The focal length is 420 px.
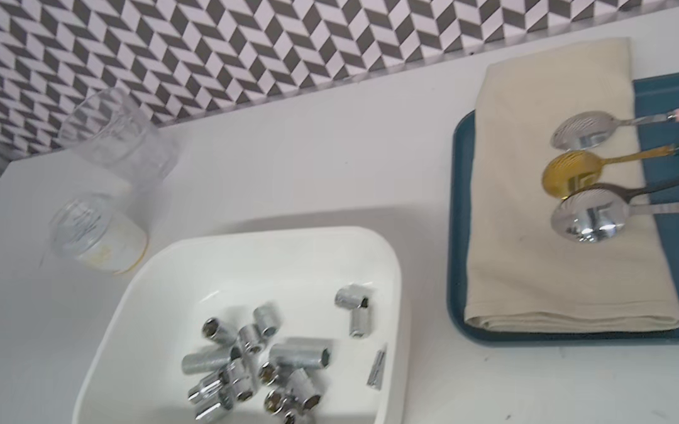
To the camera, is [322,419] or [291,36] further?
[291,36]

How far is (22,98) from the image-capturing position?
67.1 cm

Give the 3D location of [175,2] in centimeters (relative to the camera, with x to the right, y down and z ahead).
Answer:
(-18.5, -22.7, 51.4)

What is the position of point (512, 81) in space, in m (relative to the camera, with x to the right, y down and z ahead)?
(0.173, -0.121, 0.397)

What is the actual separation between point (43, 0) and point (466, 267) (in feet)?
1.853

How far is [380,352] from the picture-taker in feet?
1.051

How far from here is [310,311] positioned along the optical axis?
0.364 m

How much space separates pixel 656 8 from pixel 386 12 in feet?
0.968

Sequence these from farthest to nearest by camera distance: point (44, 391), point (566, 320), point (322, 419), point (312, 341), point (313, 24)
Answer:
point (313, 24) > point (44, 391) > point (312, 341) > point (322, 419) > point (566, 320)

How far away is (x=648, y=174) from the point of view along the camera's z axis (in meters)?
0.315

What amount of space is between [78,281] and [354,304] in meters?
0.333

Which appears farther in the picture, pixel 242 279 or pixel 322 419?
pixel 242 279

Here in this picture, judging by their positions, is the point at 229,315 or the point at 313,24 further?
the point at 313,24

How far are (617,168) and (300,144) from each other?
32.5 centimetres

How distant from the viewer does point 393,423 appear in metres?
0.263

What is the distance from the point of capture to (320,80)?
0.562 meters

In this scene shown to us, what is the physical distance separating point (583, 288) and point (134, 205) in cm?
49.9

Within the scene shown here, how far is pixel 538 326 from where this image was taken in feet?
0.906

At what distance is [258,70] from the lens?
1.861 ft

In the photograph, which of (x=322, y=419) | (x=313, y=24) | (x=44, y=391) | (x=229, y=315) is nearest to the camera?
(x=322, y=419)

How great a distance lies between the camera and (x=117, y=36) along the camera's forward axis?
56.1 cm

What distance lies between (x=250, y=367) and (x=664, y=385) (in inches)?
11.79

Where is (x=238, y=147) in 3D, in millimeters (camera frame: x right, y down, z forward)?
(-119, -74, 536)
